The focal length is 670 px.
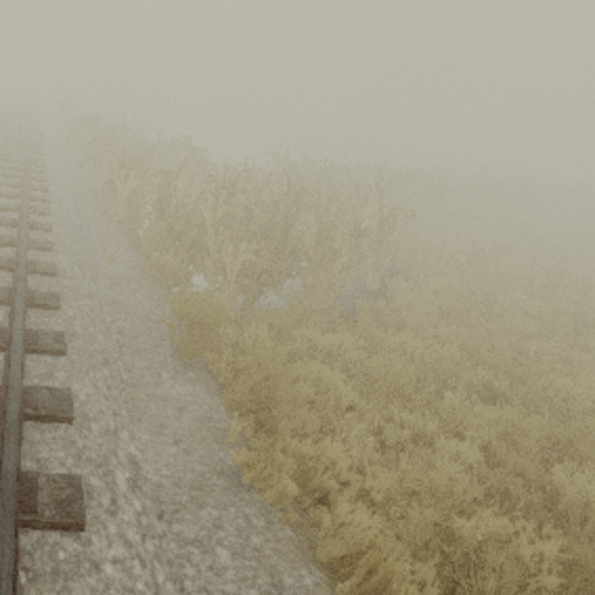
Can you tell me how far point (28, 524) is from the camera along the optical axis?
13.1 feet

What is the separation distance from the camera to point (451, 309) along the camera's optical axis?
12689mm

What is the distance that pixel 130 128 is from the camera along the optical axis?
91.8 ft

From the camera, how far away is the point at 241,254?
10.4m

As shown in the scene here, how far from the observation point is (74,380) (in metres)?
5.85

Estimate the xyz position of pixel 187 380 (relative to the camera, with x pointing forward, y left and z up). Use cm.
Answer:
(687, 113, -79)

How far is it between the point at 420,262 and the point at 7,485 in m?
12.9

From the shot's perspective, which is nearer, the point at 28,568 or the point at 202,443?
the point at 28,568

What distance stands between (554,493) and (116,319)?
4.69m

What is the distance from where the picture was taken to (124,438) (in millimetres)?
5331

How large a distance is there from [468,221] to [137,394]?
21605 mm

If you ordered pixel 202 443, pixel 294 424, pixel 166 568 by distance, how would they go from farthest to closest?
pixel 294 424, pixel 202 443, pixel 166 568

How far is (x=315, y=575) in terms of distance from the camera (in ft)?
15.9

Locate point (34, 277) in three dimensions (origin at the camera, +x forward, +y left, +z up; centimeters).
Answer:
(816, 333, 22)

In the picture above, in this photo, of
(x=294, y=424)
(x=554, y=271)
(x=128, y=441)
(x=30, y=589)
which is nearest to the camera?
(x=30, y=589)

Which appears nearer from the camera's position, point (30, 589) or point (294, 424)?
point (30, 589)

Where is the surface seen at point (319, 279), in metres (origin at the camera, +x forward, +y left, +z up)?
(12.12, -0.30, 0.37)

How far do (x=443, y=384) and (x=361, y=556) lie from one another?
4397 mm

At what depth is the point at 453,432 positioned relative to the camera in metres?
8.17

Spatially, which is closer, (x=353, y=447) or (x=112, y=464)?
(x=112, y=464)

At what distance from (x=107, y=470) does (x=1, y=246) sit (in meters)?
5.53

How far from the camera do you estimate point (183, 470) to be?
532cm
